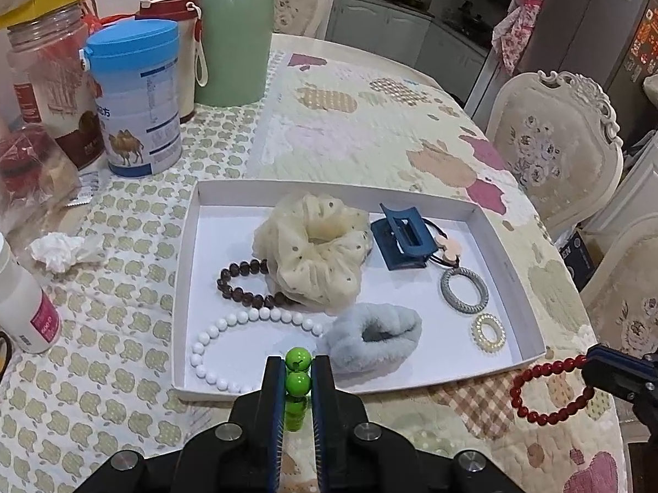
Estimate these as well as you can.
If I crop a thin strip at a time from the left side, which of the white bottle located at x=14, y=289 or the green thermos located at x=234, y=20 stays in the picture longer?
the green thermos
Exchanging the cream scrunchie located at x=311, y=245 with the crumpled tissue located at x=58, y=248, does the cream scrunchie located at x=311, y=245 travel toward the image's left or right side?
left
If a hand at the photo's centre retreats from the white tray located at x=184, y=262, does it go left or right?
right
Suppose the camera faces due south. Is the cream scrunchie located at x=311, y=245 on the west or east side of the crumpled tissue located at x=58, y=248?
west
